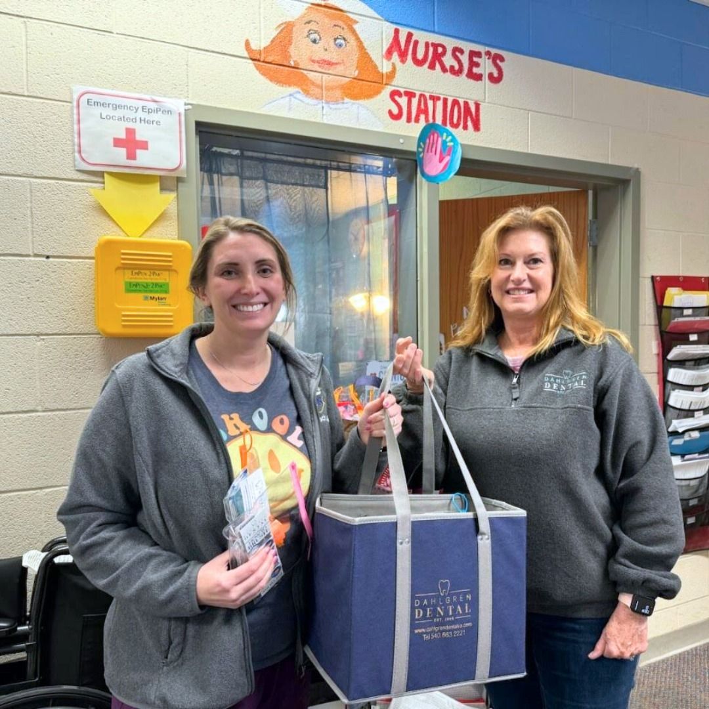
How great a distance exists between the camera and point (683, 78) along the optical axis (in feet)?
8.87

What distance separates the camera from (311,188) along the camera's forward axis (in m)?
2.10

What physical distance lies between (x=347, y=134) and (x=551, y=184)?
1.01m

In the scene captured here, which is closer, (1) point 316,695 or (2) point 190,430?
(2) point 190,430

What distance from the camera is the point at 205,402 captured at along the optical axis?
42.7 inches

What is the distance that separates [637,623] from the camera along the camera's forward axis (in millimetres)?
1216

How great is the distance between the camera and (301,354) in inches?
50.5

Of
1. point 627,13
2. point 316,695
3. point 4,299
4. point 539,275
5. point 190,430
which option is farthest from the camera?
point 627,13

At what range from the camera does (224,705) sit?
3.41 feet

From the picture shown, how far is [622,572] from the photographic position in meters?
1.20

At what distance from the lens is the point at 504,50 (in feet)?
7.48

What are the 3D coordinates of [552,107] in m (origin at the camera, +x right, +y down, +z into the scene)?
(0.78, -0.97, 2.38)

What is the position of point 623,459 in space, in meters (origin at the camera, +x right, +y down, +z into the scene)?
(0.55, 0.21, 1.24)

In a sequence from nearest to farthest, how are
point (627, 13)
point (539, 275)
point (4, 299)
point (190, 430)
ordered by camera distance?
1. point (190, 430)
2. point (539, 275)
3. point (4, 299)
4. point (627, 13)

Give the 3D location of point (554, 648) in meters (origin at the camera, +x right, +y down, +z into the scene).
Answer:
(0.42, 0.62, 1.28)

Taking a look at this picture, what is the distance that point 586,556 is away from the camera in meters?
1.24

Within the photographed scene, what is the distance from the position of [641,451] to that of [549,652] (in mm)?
470

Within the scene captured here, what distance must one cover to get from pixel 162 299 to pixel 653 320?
2.06 metres

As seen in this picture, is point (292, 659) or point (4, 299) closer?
point (292, 659)

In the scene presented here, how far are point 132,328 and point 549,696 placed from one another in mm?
1356

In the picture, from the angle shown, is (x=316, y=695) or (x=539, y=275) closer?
(x=539, y=275)

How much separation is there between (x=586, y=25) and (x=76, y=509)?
2.55m

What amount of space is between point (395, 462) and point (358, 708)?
57 cm
